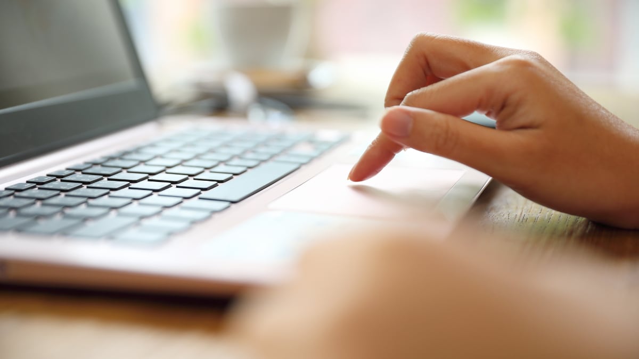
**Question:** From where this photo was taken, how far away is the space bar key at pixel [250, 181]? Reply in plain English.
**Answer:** In this image, the depth of the space bar key at pixel [250, 181] is roughly 41.0 centimeters.

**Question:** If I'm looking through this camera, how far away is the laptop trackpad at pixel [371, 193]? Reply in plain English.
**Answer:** The z-distance from the camera to the laptop trackpad at pixel [371, 193] is 39.3 centimeters.

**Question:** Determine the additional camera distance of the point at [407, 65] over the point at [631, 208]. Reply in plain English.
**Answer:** The depth of the point at [407, 65] exceeds that of the point at [631, 208] by 6.9 centimeters.

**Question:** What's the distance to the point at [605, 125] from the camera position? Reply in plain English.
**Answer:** The photo places the point at [605, 125] at a depth of 37.5 centimeters.

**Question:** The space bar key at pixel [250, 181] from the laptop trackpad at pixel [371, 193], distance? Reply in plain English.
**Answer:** distance from the space bar key at pixel [250, 181] to the laptop trackpad at pixel [371, 193] is roughly 6.3 centimeters

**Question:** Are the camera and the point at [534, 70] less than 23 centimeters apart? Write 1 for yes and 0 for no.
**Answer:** 0

